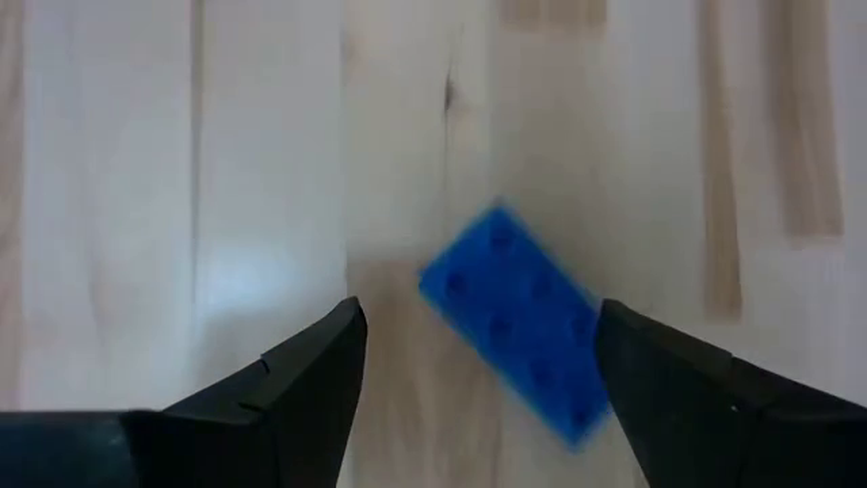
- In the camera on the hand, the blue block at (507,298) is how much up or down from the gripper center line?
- Up: 0.3cm
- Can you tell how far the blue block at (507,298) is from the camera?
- 11.6cm
